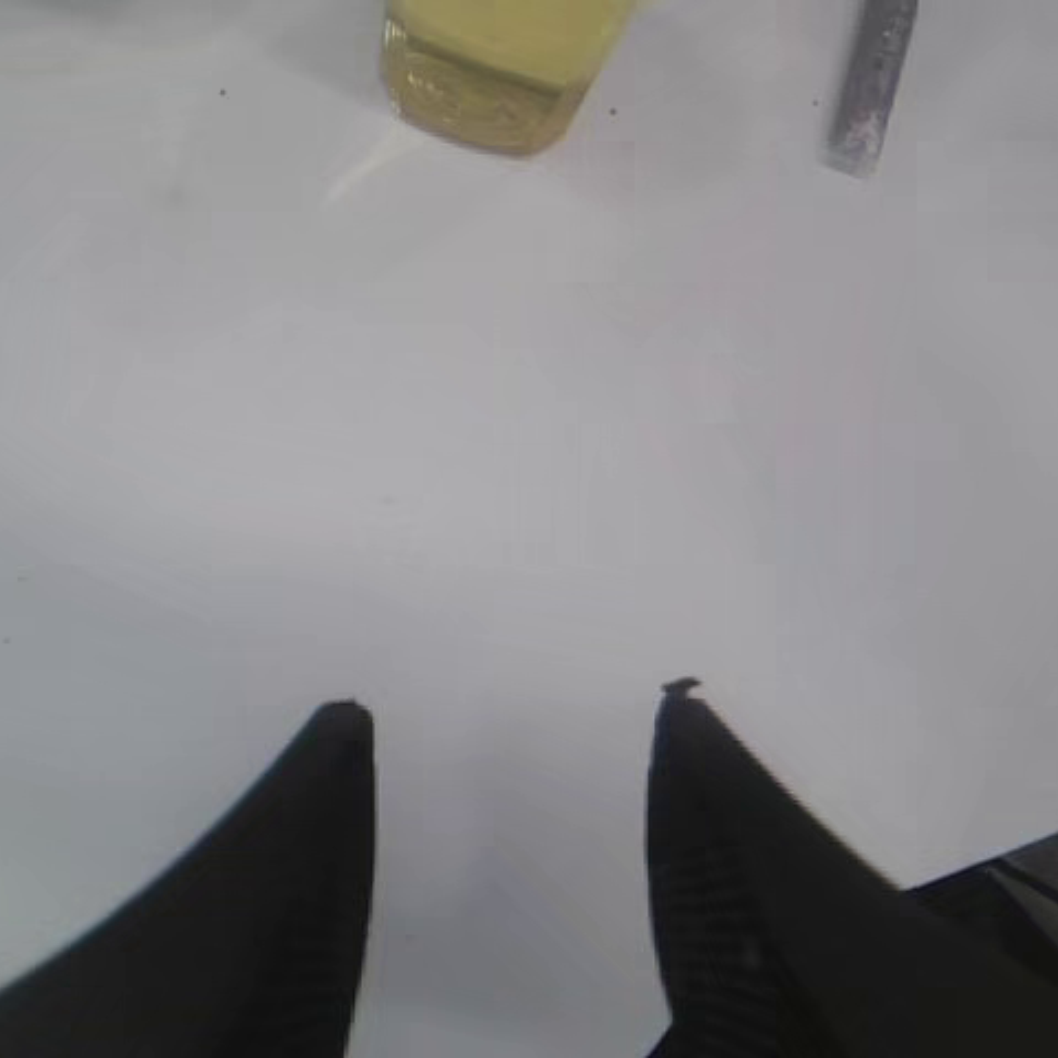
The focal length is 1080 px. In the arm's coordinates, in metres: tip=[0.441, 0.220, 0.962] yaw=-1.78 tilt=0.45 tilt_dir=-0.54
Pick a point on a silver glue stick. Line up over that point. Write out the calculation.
Silver glue stick: pixel (867, 87)
Going straight down, the gripper lands at: (399, 639)
Error right in the picture ≈ 0.143 m
Error up in the picture ≈ 0.171 m
Picture right, in the arm's axes = (cos(yaw), sin(yaw)) = (cos(-1.78), sin(-1.78)) = (-0.208, -0.978)
Picture up, in the arm's axes = (-sin(yaw), cos(yaw)) = (0.978, -0.208)
Move = error right × picture right + error up × picture up = 0.143 × (-0.208, -0.978) + 0.171 × (0.978, -0.208) = (0.137, -0.175) m
Target = tip + move = (0.441, 0.220) + (0.137, -0.175) = (0.578, 0.045) m
Distance to move = √(0.137² + (-0.175)²) = 0.222 m
Lined up before the move (within 0.02 m)? 0.222 ≥ 0.02, so no
